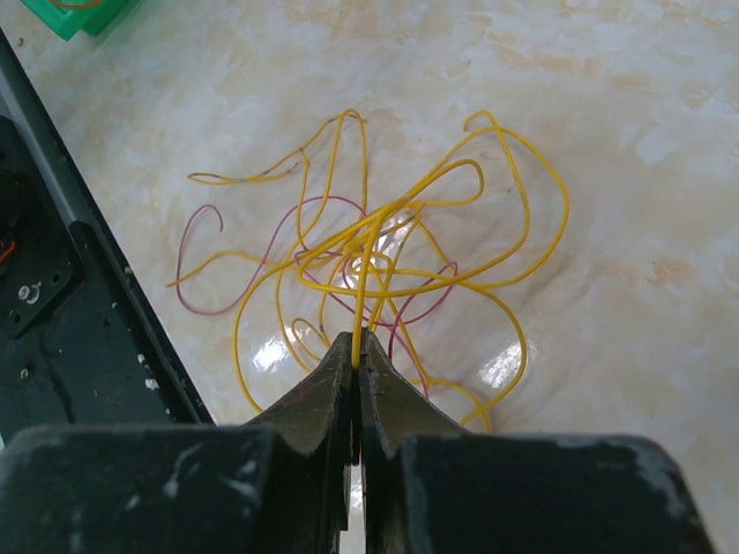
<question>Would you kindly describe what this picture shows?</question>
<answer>A dark gripper is over a tangle of yellow and pinkish-purple wires on a shiny, cream-coloured marbled surface, with a black object at the left and part of a green object in the top left corner.</answer>
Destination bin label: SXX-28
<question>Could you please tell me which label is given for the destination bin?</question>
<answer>The destination bin label is SXX-28.</answer>
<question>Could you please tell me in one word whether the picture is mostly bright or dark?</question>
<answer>Bright</answer>
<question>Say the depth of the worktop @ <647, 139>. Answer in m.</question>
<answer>0.195 m.</answer>
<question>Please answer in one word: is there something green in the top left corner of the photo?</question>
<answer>Yes</answer>
